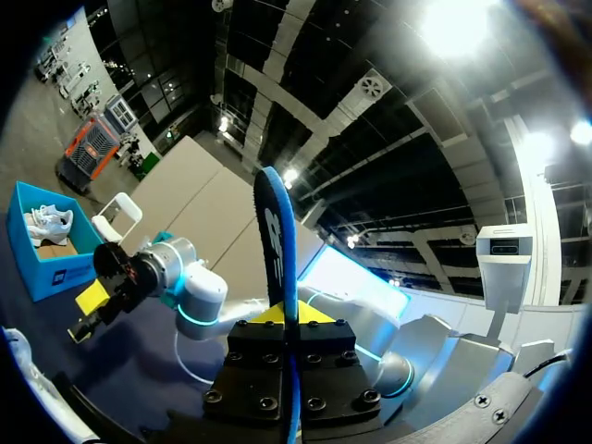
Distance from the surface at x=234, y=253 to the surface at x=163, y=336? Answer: Approximately 150 cm
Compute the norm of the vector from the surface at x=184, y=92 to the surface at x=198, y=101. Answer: Approximately 121 cm
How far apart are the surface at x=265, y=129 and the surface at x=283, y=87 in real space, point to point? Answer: Approximately 235 cm
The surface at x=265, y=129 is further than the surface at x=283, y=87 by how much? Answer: Approximately 214 cm
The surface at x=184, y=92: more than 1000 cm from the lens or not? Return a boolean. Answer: False
